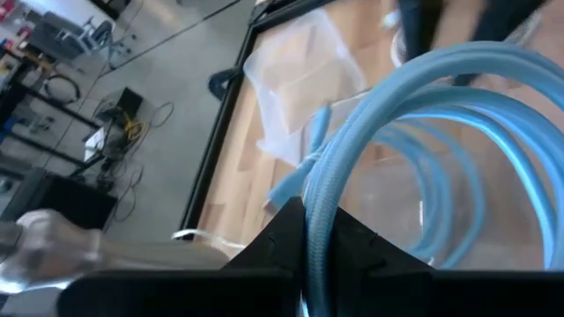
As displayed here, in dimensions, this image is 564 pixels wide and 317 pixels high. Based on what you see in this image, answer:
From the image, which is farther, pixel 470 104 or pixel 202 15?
pixel 202 15

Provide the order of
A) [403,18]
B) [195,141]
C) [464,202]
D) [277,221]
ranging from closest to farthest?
[277,221], [403,18], [464,202], [195,141]

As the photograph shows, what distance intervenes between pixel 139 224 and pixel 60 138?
2.239m

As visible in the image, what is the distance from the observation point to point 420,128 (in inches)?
12.12

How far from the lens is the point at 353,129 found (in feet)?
0.280

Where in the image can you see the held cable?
(422, 79)

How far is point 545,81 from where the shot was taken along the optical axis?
97 mm

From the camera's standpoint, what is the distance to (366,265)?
0.197ft

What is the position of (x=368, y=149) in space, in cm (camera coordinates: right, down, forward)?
(10.2, -1.4, 34.4)

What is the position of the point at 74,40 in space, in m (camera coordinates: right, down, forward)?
(-3.378, -1.933, 4.534)

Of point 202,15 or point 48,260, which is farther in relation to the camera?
point 202,15

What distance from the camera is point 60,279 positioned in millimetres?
143

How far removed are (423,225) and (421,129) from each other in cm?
10.5

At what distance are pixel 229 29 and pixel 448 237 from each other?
3092 millimetres

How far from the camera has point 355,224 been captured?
82mm

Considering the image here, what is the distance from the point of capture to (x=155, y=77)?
134.09 inches

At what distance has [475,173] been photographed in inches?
10.41
